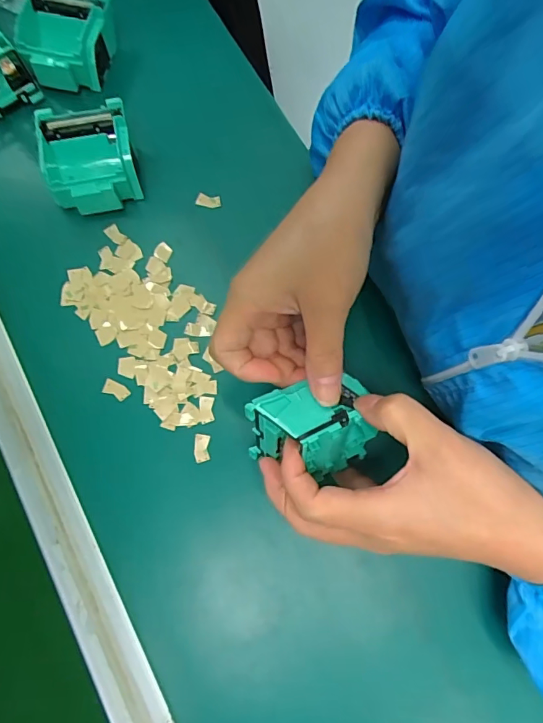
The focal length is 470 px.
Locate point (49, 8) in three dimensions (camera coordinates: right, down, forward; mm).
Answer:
(-195, -310, 409)

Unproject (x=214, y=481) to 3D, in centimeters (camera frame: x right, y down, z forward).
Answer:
(-4.2, 9.0, 34.8)

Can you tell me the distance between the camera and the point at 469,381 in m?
0.245

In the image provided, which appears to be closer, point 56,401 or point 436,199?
point 436,199

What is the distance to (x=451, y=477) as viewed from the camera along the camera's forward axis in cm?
23.7

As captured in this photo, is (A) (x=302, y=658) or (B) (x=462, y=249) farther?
(A) (x=302, y=658)

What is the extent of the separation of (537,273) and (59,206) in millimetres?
360

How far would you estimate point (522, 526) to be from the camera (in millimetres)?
235

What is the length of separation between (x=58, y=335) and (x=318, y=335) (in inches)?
8.95

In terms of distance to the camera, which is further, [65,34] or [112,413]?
[65,34]

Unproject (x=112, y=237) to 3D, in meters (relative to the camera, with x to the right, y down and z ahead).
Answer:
(-0.134, -0.104, 0.392)

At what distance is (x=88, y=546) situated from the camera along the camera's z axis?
0.335 m

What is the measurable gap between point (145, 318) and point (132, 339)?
2.0cm

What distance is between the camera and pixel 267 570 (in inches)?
13.35

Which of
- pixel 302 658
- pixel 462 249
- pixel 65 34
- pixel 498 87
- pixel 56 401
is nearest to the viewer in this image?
pixel 498 87

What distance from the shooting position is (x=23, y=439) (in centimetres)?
35.1

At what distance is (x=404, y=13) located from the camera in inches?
12.06

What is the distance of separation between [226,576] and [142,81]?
0.429 meters

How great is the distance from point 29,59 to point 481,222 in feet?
1.317

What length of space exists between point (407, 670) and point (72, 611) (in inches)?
9.31

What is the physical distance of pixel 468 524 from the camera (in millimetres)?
237

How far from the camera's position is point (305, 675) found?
12.68 inches

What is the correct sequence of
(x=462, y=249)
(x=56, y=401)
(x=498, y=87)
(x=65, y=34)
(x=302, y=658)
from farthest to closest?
(x=65, y=34) > (x=56, y=401) > (x=302, y=658) > (x=462, y=249) > (x=498, y=87)
